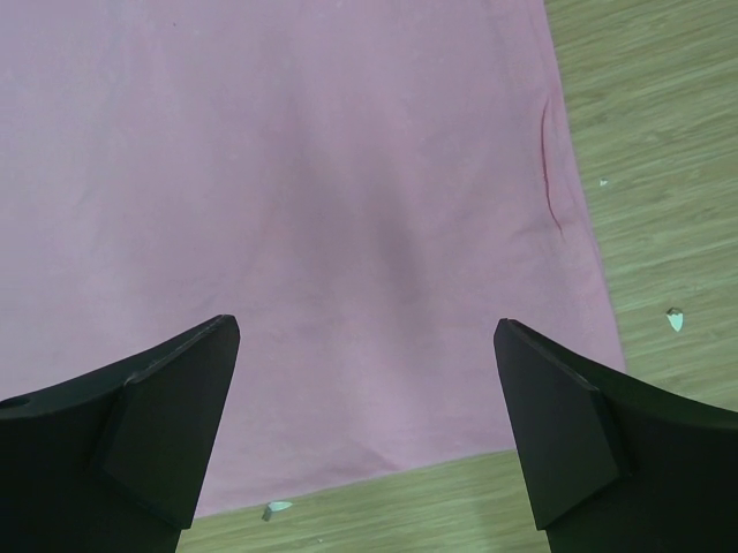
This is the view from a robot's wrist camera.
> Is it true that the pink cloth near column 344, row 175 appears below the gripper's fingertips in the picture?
No.
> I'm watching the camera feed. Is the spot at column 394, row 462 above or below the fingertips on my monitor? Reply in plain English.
The spot at column 394, row 462 appears below the fingertips in the photo.
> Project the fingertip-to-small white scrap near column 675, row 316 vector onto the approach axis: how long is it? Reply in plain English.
Around 2.6 inches to go.
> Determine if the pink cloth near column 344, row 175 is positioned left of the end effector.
Yes.
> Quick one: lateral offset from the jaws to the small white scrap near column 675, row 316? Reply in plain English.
Estimate: 7.0 inches to the right.
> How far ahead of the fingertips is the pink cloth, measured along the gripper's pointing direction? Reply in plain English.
About 5.4 inches along the axis.
